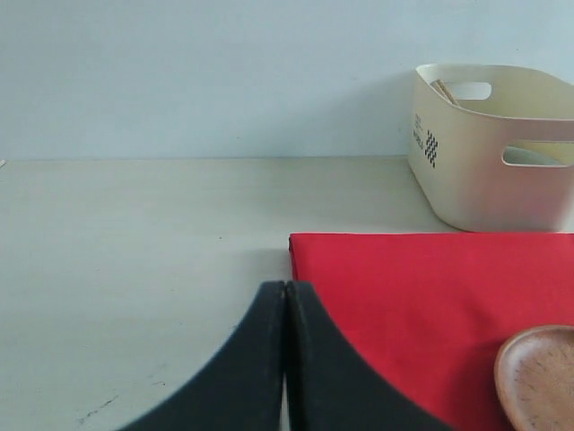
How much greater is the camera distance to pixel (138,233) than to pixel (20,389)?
About 18 cm.
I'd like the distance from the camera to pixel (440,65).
About 61 cm.
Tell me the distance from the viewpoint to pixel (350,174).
About 64 cm.
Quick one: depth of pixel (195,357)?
About 35 cm.
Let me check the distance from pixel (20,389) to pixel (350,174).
About 46 cm.
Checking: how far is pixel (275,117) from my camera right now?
About 65 cm.
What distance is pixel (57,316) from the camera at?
About 39 cm.
